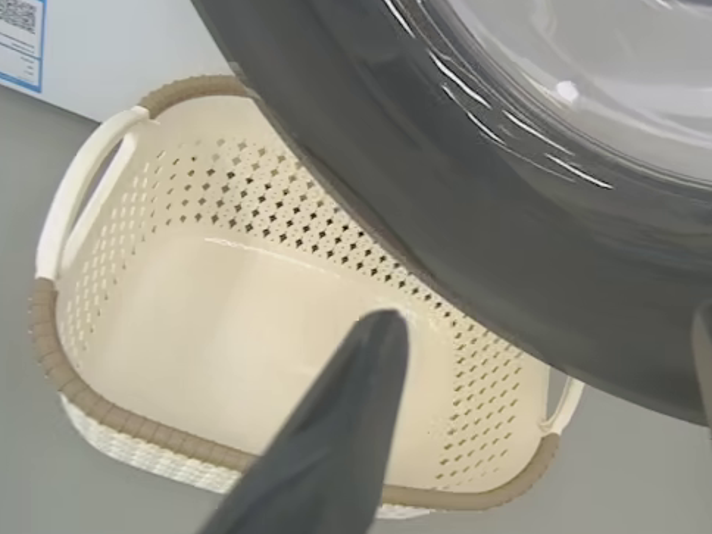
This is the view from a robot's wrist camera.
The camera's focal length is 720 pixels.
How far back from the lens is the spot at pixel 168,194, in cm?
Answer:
48.9 centimetres
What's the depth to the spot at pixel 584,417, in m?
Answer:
0.561 metres
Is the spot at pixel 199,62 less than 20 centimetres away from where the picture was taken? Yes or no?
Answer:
no
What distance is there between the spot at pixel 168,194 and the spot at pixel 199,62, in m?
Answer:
0.088 metres
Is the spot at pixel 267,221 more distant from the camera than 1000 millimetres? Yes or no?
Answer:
no
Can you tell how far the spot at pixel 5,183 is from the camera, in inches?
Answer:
19.7 inches
